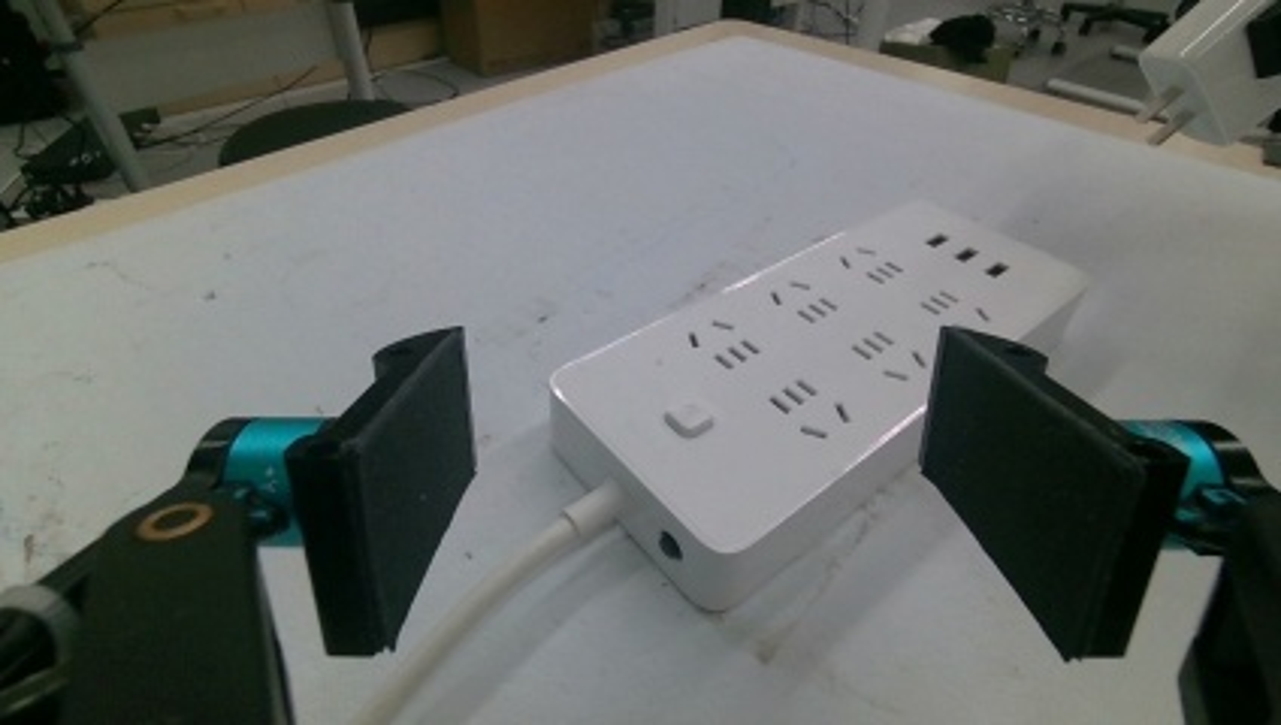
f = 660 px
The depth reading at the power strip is 20cm.
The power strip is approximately 9cm in width.
